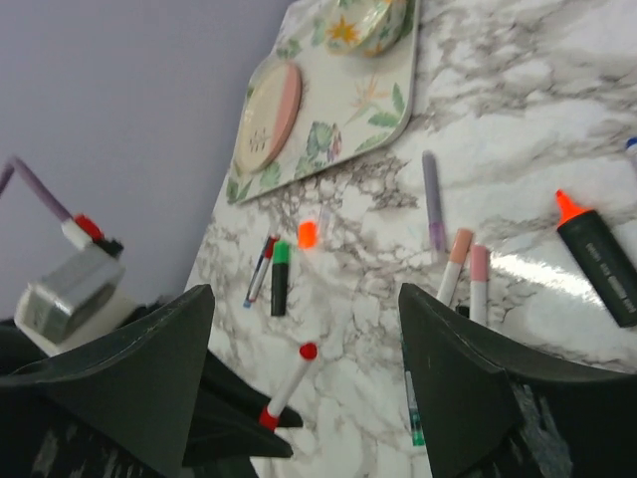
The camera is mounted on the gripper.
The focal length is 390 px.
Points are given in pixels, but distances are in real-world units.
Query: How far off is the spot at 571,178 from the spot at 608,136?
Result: 3.5 cm
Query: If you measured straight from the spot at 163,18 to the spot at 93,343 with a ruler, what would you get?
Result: 80.9 cm
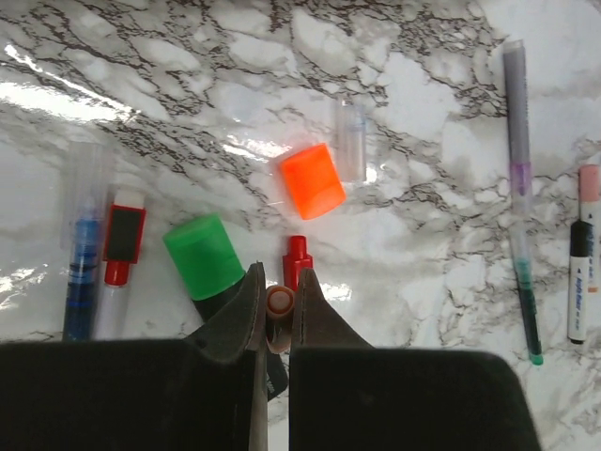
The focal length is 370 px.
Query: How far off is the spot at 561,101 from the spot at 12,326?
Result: 36.7 cm
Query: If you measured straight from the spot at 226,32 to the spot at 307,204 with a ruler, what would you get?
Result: 8.5 cm
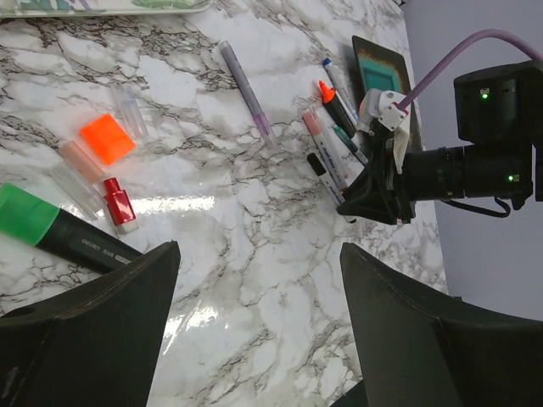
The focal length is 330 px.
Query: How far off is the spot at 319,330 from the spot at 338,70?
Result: 38.7 cm
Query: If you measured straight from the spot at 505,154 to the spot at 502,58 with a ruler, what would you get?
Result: 55.3 cm
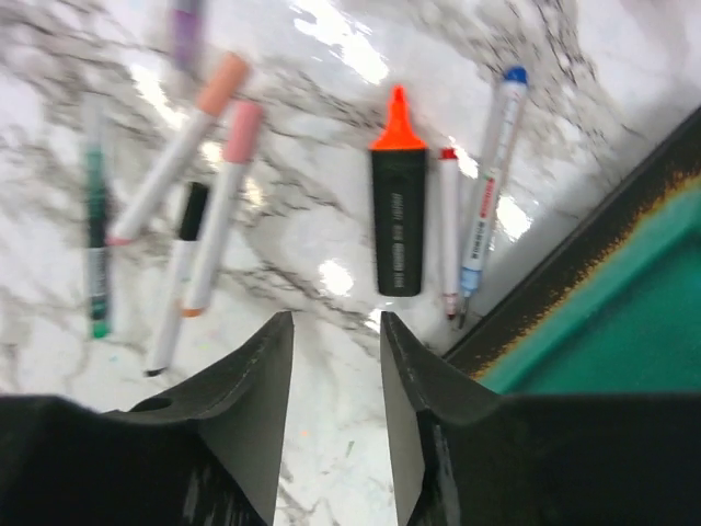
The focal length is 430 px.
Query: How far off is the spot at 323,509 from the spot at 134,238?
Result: 20.8 cm
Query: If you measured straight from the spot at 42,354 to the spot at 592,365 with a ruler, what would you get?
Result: 33.1 cm
